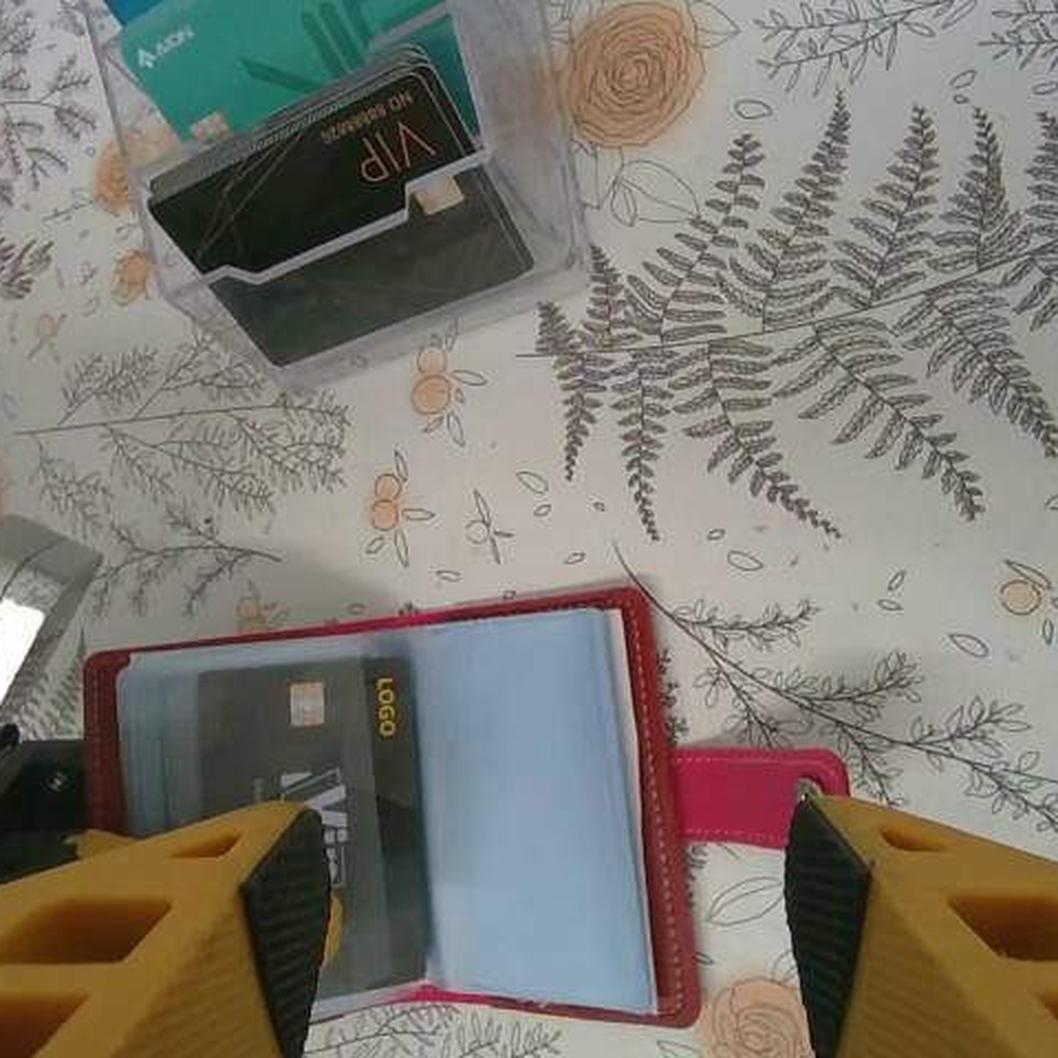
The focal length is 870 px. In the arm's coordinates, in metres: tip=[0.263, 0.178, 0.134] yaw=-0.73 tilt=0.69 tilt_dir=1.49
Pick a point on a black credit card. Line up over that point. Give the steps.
Black credit card: pixel (278, 192)
Going straight down, the gripper lands at: (790, 704)
Offset right in the picture ≈ -0.112 m
Offset up in the picture ≈ 0.127 m
Picture right, in the arm's axes = (cos(yaw), sin(yaw)) = (cos(-0.73), sin(-0.73)) = (0.745, -0.667)
Picture up, in the arm's axes = (-sin(yaw), cos(yaw)) = (0.667, 0.745)
Move = offset right × picture right + offset up × picture up = -0.112 × (0.745, -0.667) + 0.127 × (0.667, 0.745) = (0.001, 0.169) m
Target = tip + move = (0.263, 0.178) + (0.001, 0.169) = (0.264, 0.347) m
Length of the move = √(0.001² + 0.169²) = 0.169 m
Lined up before the move (within 0.02 m)? 0.169 ≥ 0.02, so no
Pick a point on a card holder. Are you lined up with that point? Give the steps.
Card holder: pixel (735, 794)
Going straight down, the gripper lands at: (790, 704)
Offset right in the picture ≈ -0.012 m
Offset up in the picture ≈ -0.021 m
Picture right, in the arm's axes = (cos(yaw), sin(yaw)) = (cos(-0.73), sin(-0.73)) = (0.745, -0.667)
Picture up, in the arm's axes = (-sin(yaw), cos(yaw)) = (0.667, 0.745)
Move = offset right × picture right + offset up × picture up = -0.012 × (0.745, -0.667) + (-0.021) × (0.667, 0.745) = (-0.023, -0.008) m
Target = tip + move = (0.263, 0.178) + (-0.023, -0.008) = (0.240, 0.170) m
Length of the move = √((-0.023)² + (-0.008)²) = 0.024 m
Lined up (within 0.02 m)? 0.024 ≥ 0.02, so no
